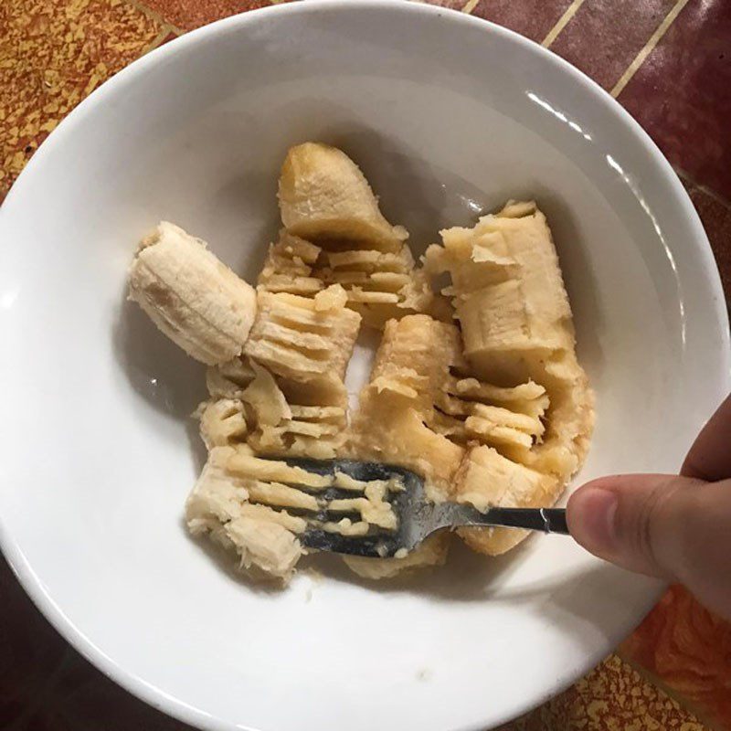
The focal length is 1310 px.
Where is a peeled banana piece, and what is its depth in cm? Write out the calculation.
Pixel: (191, 294)
Edges: (143, 239), (240, 351)
Size in pixels = √((240 − 143)² + (351 − 239)²) = 148 px
True size ≈ 4.0 cm
Distance = focal length × true size ÷ size in pixels = 1310 × 4.0 ÷ 148 = 35.4 cm
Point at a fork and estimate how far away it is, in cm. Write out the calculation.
Pixel: (409, 513)
Edges: (283, 460), (566, 526)
Size in pixels = √((566 − 283)² + (526 − 460)²) = 291 px
True size ≈ 7.9 cm
Distance = focal length × true size ÷ size in pixels = 1310 × 7.9 ÷ 291 = 35.6 cm
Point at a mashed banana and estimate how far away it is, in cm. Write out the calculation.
Pixel: (418, 395)
Edges: (198, 409), (571, 340)
Size in pixels = √((571 − 198)² + (409 − 340)²) = 379 px
True size ≈ 10.6 cm
Distance = focal length × true size ÷ size in pixels = 1310 × 10.6 ÷ 379 = 36.6 cm
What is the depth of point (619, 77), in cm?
42.2
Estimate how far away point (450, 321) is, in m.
0.381
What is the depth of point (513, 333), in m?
0.357
